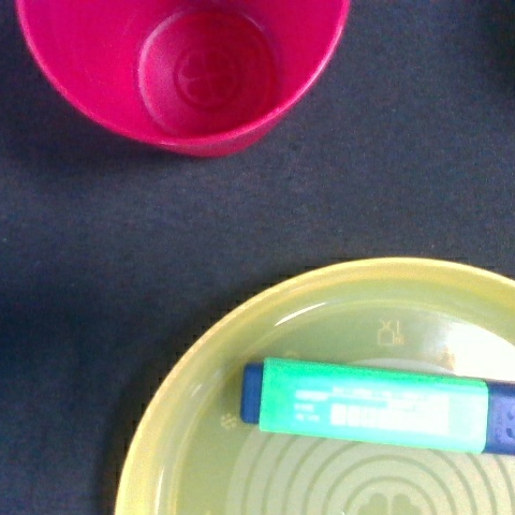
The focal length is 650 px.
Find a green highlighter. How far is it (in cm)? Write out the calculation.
Position in the image: (374, 407)
Edges: (412, 447), (420, 373)
Apparent size = sqrt((420 - 412)^2 + (447 - 373)^2) = 74 px
Actual size: about 2.4 cm
Distance = focal length * actual size / apparent size = 650 * 2.4 / 74 = 21.1 cm
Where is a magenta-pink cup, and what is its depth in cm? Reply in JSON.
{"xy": [185, 64], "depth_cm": 23.3}
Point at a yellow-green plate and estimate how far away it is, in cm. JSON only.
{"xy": [223, 386], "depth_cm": 23.1}
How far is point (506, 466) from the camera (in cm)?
23.1
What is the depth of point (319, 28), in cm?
17.2
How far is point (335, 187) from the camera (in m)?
0.234
